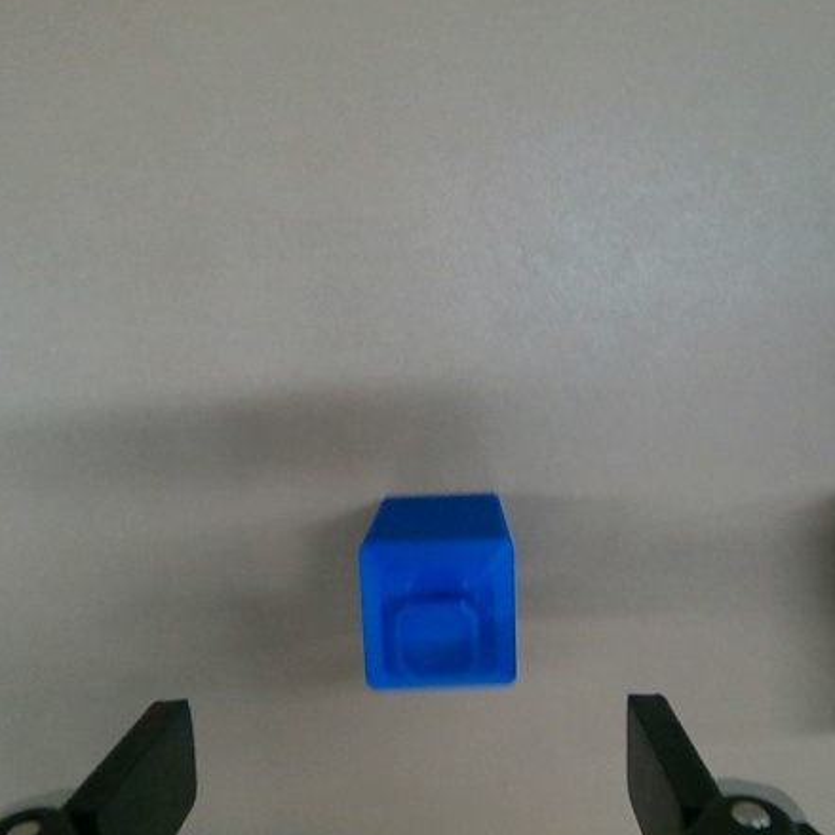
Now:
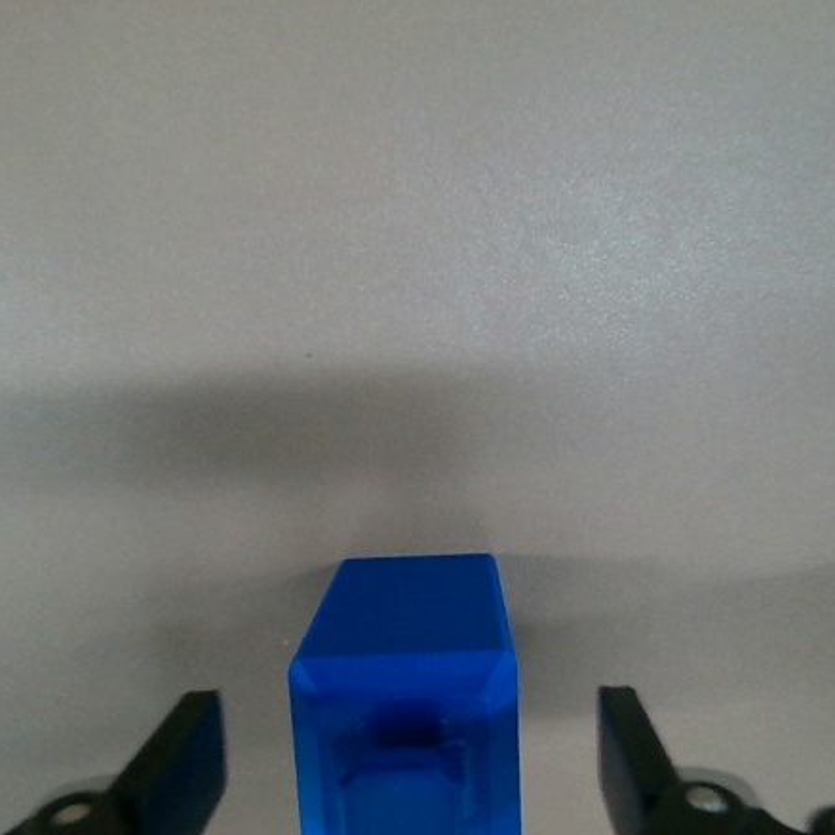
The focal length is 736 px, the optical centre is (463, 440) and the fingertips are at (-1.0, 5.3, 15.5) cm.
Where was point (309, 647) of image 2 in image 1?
[371, 538]
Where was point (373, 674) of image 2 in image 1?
[416, 554]
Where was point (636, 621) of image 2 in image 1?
[604, 544]
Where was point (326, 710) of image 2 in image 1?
[384, 579]
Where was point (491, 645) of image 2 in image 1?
[497, 535]
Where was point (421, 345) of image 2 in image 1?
[444, 336]
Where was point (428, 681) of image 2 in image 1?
[454, 556]
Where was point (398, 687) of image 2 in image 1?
[433, 562]
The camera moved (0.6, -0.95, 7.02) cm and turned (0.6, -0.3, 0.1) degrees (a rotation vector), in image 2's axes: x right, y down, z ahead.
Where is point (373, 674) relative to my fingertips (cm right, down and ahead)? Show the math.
Same point in image 1: (416, 554)
Lens distortion: small
Corrected for the turn = (416, 554) rotated by (-0.6, 0.3, -0.1) degrees = (420, 562)
Shift in y = 562 − 674 = -112 px
Pixels from centre = 562 − 440 = 122 px
Depth = (focal length × move down − pixels from centre × move ahead) ÷ shift = (736 × (-0.95) − 122 × 7.02) ÷ (-112) = (-699.2 − 856.44) ÷ (-112) = -1555.64 ÷ (-112) = 13.9 cm
Right of the camera = (x − centre x) × depth ÷ focal length = (373 − 463) × 13.9 ÷ 736 = -1.7 cm
Down from the camera = (y − centre y) × depth ÷ focal length = (674 − 440) × 13.9 ÷ 736 = 4.4 cm
Offset = (right, down, depth) − fingertips = (-1.7, 4.4, 13.9) − (-1.0, 5.3, 15.5) = (-0.7, -0.9, -1.6) cm
Would the fingertips close on that exact spot? maybe
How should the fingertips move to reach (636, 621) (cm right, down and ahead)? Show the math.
Same point in image 1: (604, 544)
Lens distortion: small
Corrected for the turn = (604, 544) rotated by (-0.6, 0.3, -0.1) degrees = (608, 552)
Shift in y = 552 − 621 = -69 px
Pixels from centre = 552 − 440 = 112 px
Depth = (focal length × move down − pixels from centre × move ahead) ÷ shift = (736 × (-0.95) − 112 × 7.02) ÷ (-69) = (-699.2 − 786.24) ÷ (-69) = -1485.44 ÷ (-69) = 21.5 cm
Right of the camera = (x − centre x) × depth ÷ focal length = (636 − 463) × 21.5 ÷ 736 = 5.1 cm
Down from the camera = (y − centre y) × depth ÷ focal length = (621 − 440) × 21.5 ÷ 736 = 5.3 cm
Offset = (right, down, depth) − fingertips = (5.1, 5.3, 21.5) − (-1.0, 5.3, 15.5) = (6.1, 0.0, 6.0) cm
Would the fingertips close on that exact spot? no
